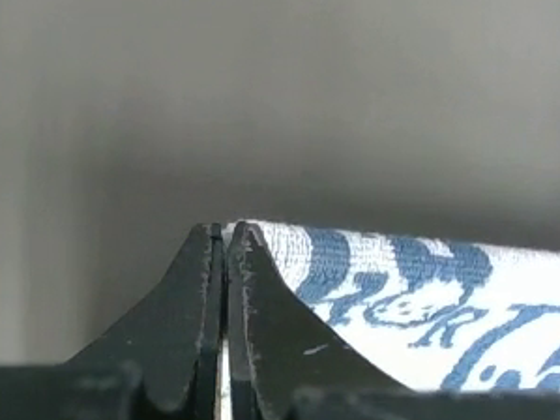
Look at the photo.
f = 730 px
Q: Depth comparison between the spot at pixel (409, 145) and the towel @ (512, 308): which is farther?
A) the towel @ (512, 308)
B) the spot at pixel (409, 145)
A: B)
